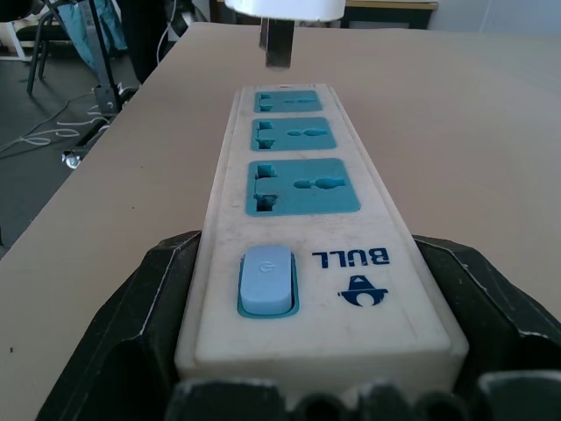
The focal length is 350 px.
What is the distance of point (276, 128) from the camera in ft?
0.484

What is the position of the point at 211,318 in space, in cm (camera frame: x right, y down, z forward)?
(-1.2, 2.1, 6.7)

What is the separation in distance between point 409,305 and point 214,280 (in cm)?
4.1

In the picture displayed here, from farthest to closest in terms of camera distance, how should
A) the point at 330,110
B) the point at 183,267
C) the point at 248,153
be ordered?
the point at 330,110, the point at 248,153, the point at 183,267

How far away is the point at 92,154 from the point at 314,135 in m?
0.135

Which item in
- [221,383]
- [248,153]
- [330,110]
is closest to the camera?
[221,383]

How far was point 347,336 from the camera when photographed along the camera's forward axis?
0.212ft

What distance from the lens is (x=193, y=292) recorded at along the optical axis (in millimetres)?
74

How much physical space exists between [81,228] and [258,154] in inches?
3.35

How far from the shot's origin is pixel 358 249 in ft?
0.269

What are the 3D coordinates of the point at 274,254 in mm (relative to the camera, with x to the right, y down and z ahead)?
(0, 10, 76)

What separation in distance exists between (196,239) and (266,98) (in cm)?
11.7

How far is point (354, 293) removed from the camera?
7.2 cm

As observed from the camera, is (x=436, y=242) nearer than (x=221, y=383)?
No

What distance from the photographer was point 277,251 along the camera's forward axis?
77mm

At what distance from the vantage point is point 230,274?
0.076m

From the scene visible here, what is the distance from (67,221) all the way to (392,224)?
13.8cm

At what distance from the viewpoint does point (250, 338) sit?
0.064 metres

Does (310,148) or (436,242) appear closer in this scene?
(436,242)

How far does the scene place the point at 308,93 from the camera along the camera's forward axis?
0.184 metres

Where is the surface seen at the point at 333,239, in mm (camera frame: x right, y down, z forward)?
(14, 7, 85)
